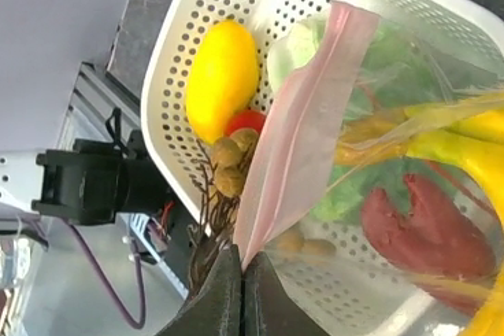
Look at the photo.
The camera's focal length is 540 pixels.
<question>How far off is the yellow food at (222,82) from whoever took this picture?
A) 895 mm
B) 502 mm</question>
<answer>B</answer>
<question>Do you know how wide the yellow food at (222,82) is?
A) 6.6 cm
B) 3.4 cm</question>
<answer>A</answer>
